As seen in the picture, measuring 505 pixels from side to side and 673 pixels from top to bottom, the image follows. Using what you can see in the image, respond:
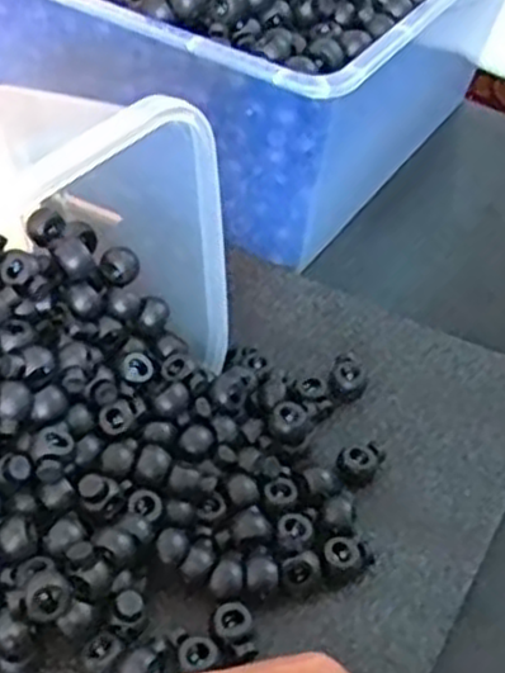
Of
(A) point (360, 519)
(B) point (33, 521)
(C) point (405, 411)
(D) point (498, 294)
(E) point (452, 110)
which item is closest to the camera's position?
(B) point (33, 521)

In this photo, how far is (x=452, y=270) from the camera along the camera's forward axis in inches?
20.67

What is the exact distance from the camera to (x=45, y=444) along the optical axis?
36.2 centimetres

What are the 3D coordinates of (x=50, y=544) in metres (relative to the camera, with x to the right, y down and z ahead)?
(-0.077, 0.079, 0.349)

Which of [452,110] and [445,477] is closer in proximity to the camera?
[445,477]

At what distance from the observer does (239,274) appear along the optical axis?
496mm

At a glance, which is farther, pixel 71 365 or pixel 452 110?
pixel 452 110

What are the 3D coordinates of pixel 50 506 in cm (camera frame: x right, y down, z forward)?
(-7.9, 6.7, 36.1)

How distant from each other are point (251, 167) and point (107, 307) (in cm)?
10.3

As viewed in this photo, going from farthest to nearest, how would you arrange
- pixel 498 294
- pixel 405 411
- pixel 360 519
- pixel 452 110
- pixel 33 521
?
pixel 452 110
pixel 498 294
pixel 405 411
pixel 360 519
pixel 33 521

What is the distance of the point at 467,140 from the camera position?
1.983 feet

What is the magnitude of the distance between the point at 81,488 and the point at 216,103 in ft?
0.632

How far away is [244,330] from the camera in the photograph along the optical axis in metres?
0.473

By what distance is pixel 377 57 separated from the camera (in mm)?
407

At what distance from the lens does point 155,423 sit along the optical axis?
0.395 m

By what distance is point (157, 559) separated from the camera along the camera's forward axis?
0.362 m

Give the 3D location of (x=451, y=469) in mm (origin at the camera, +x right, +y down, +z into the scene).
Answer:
(88, 59, 416)

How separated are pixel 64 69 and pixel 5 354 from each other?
0.175 m

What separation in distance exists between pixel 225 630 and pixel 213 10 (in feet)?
0.877

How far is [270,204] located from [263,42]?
85 millimetres

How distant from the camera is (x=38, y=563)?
34.5 cm

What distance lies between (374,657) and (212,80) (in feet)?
0.848
